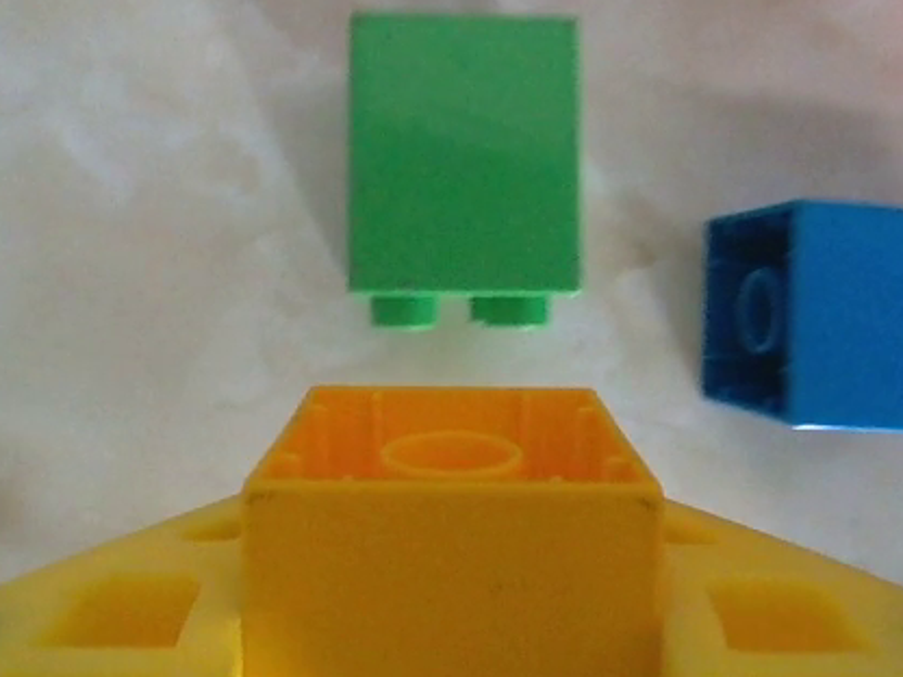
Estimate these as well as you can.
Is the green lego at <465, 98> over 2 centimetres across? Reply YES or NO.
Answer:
YES.
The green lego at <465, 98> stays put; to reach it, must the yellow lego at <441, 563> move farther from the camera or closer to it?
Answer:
farther
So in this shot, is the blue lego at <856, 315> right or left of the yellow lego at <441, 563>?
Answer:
right
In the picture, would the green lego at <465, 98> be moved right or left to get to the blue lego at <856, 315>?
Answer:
right
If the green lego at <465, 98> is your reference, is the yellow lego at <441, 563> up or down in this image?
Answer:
down
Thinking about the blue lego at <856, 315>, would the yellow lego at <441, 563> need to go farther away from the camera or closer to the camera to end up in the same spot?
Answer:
farther
